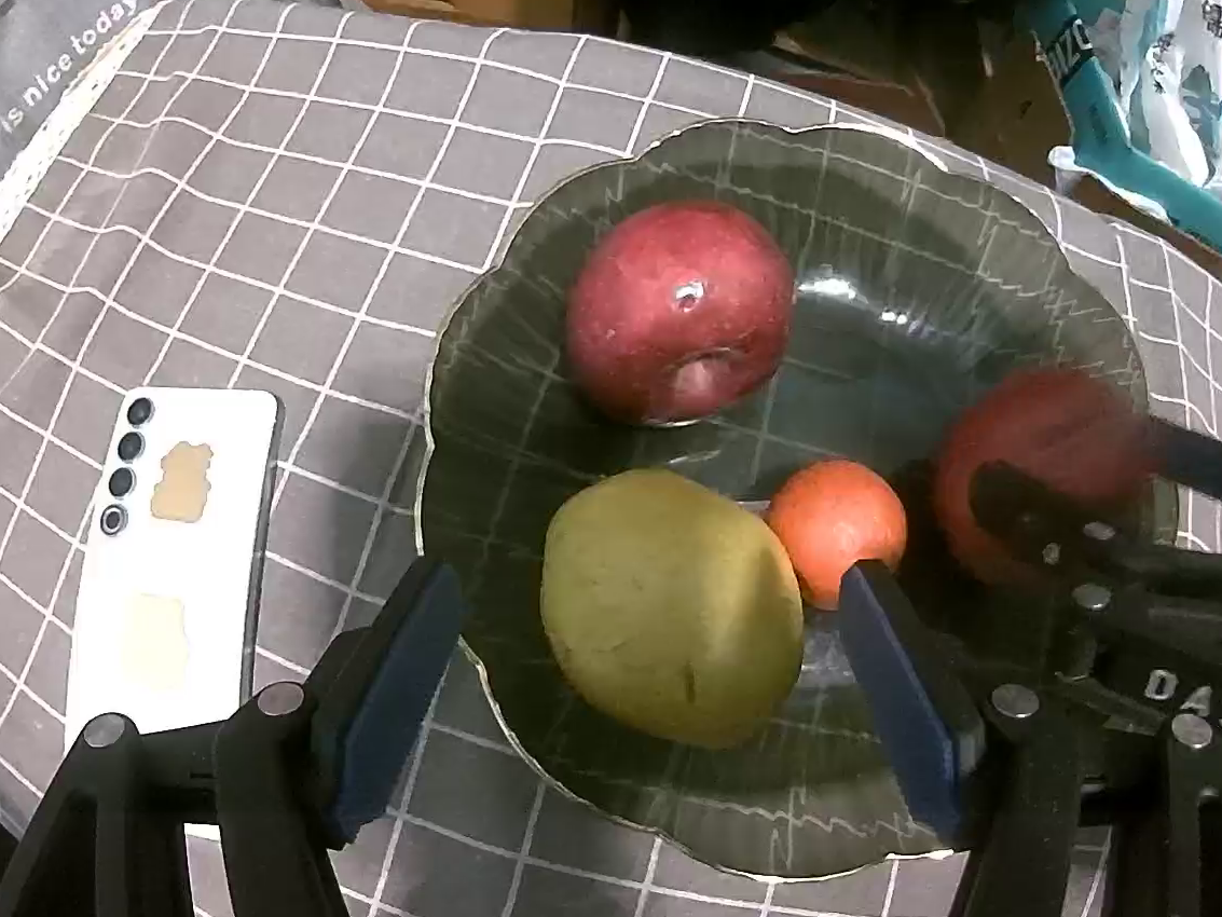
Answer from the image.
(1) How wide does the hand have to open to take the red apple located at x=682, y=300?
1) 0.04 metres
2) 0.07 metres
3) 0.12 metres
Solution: 2
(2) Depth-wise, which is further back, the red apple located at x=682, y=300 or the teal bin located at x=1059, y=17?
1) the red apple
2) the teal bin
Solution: 2
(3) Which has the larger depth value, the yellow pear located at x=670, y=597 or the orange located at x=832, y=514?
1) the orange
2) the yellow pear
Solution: 1
